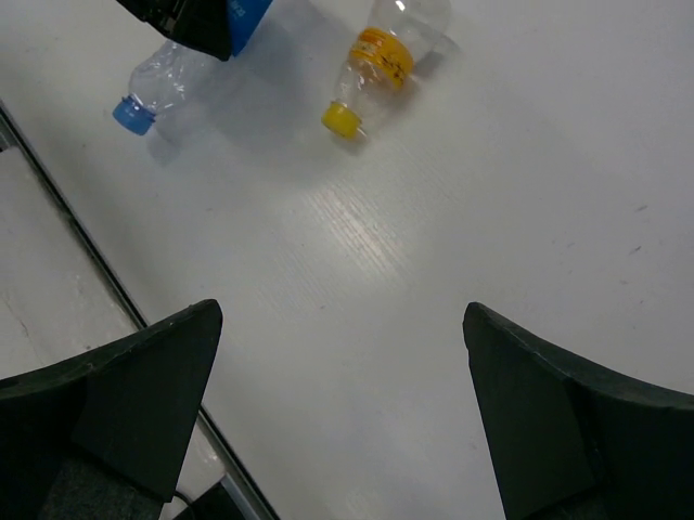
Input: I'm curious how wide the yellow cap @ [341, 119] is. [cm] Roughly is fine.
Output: 3
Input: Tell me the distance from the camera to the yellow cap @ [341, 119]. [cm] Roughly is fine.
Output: 37
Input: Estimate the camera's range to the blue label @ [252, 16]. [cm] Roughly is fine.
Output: 38
